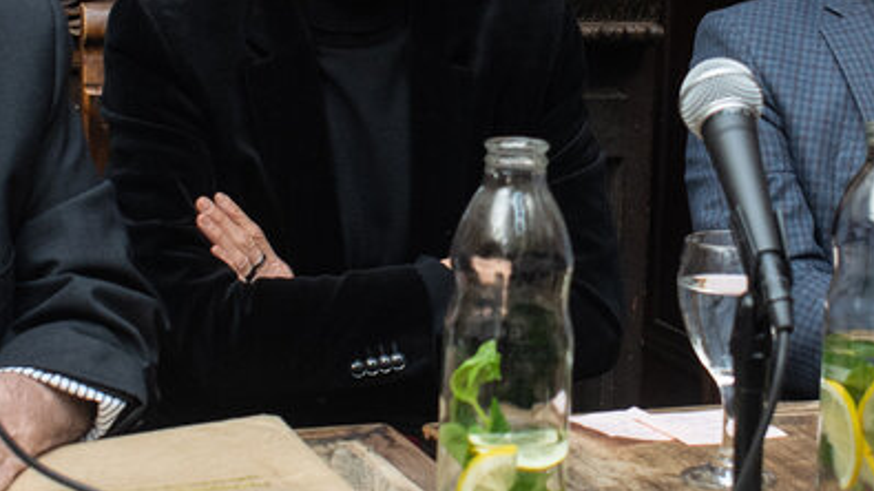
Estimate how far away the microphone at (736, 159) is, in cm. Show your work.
Edge pixels: (734, 60), (776, 331)
Real span across the view ≈ 16.1 cm
Span in pixels = √((776 - 734)² + (331 - 60)²) = 274 px
Focal length ≈ 2060 px
Depth = focal length · real span / span in pixels = 2060 · 16.1 / 274 = 121.0 cm
